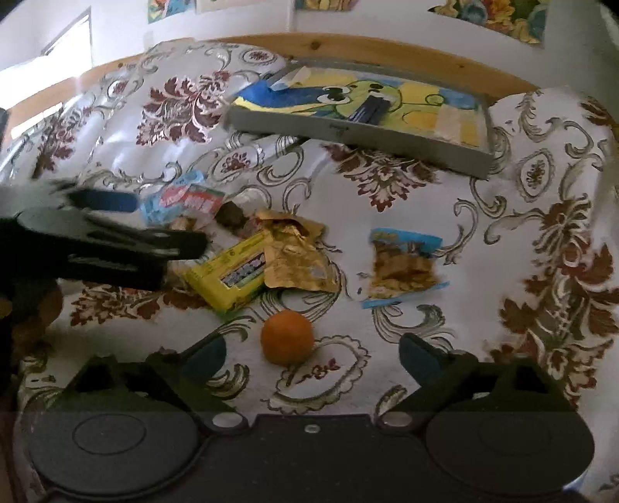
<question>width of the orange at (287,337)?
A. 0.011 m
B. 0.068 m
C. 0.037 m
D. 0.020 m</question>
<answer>C</answer>
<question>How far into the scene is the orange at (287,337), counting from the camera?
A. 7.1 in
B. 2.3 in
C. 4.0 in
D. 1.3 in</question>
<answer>A</answer>
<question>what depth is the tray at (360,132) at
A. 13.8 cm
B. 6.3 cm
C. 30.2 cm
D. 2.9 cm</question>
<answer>C</answer>
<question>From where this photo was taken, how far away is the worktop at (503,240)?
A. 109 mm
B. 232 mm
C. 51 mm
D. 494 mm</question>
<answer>B</answer>
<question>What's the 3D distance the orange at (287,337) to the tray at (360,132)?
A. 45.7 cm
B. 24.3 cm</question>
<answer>B</answer>
